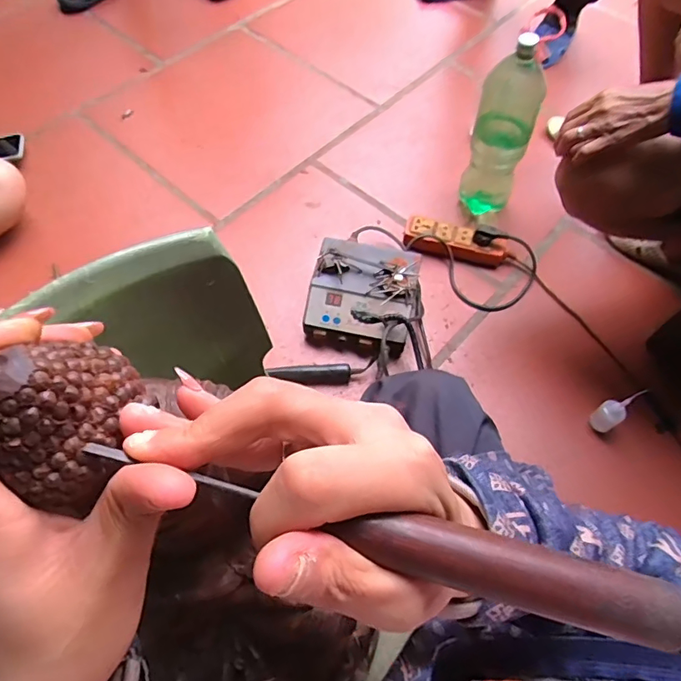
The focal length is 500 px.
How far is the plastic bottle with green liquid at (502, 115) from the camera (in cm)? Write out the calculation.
Edges: (535, 33), (473, 218)
Physical size ≈ 35.5 cm
Apparent size = sqrt((535 - 473)^2 + (218 - 33)^2) = 195 px
Depth = focal length * physical size / apparent size = 500 * 35.5 / 195 = 91.0 cm
